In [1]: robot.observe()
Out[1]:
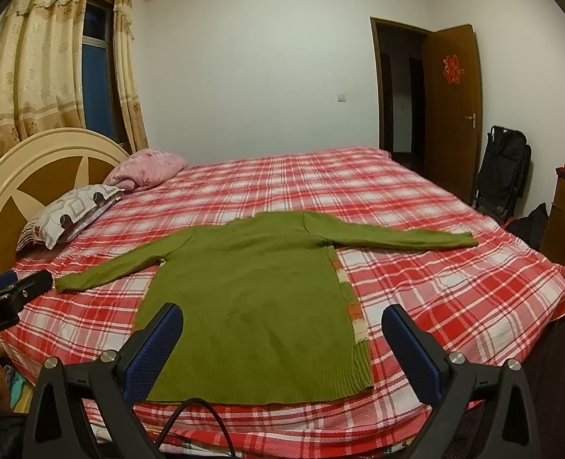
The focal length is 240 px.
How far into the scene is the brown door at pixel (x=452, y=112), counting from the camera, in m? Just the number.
1.86
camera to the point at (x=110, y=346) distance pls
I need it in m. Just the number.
0.32
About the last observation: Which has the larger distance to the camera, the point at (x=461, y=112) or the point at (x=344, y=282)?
point at (x=461, y=112)
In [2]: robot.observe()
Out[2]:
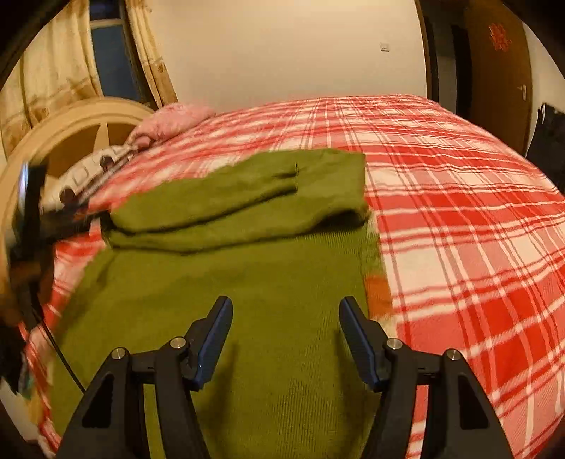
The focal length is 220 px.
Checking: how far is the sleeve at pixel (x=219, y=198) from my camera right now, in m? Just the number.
0.28
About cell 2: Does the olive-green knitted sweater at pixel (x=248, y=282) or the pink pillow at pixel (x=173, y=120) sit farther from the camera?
pink pillow
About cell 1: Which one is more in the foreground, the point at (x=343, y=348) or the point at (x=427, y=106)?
point at (x=343, y=348)
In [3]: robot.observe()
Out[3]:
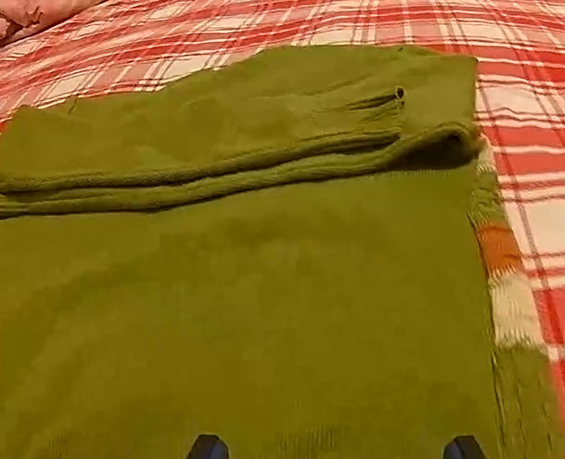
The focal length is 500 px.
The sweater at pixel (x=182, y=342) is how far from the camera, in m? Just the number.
0.20
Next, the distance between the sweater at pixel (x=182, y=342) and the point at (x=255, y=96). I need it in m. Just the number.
0.23
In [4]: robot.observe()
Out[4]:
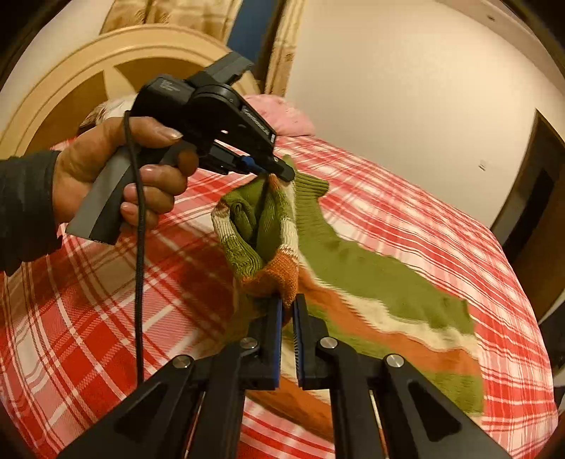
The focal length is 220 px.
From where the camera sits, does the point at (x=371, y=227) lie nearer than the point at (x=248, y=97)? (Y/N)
Y.
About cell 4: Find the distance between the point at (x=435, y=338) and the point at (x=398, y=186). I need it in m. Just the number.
0.77
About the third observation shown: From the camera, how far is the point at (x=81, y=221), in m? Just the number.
0.30
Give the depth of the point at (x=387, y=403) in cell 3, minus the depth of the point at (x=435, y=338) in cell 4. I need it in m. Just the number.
-0.03
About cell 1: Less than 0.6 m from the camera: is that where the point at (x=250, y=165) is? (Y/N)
N.
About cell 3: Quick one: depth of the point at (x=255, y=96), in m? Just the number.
0.38
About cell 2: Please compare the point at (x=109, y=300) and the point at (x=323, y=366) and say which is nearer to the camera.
point at (x=323, y=366)
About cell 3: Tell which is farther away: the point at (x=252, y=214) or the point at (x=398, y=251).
point at (x=252, y=214)
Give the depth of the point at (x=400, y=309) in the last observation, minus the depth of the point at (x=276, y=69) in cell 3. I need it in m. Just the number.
-0.19
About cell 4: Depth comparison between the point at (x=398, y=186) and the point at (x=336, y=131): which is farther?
point at (x=336, y=131)
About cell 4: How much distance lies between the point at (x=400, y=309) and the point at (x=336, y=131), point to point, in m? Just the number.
1.71
